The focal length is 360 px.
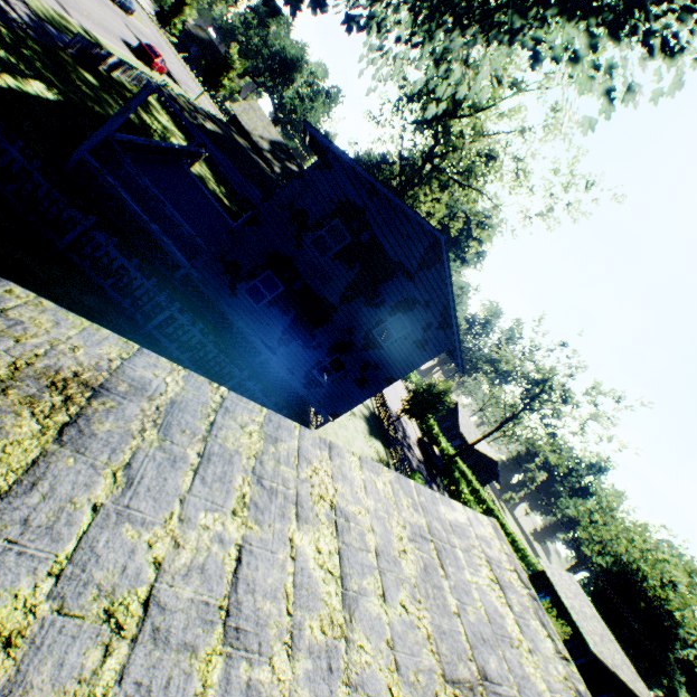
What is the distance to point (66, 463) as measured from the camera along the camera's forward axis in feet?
5.82

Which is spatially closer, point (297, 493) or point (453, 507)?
point (297, 493)

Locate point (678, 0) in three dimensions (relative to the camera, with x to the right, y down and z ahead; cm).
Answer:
(746, -787, 807)

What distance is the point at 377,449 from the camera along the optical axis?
2708 cm

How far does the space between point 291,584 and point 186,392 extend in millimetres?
1507

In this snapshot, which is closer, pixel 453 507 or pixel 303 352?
pixel 453 507

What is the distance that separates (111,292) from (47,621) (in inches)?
455

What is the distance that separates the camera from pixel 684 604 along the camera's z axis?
4893 centimetres

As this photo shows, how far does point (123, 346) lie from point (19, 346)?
2.01 feet

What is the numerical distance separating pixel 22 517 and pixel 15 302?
5.16 feet

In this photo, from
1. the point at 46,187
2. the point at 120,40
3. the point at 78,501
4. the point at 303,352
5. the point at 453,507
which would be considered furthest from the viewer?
the point at 120,40

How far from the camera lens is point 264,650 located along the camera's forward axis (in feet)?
5.51

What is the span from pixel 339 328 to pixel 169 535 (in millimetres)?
14774

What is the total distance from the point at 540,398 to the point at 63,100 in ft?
163

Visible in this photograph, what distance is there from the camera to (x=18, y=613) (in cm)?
128

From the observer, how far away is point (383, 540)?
9.06 ft

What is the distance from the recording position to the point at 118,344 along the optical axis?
8.68ft

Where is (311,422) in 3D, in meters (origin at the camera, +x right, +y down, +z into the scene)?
(-1.93, 3.84, 18.82)

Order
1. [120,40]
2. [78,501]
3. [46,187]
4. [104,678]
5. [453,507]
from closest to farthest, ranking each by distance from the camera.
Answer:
[104,678] → [78,501] → [453,507] → [46,187] → [120,40]

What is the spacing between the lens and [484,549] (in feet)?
11.7

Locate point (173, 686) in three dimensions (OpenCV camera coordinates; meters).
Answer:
(-0.67, 1.30, 1.39)

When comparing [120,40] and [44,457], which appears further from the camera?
[120,40]

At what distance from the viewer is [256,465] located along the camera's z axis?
255cm
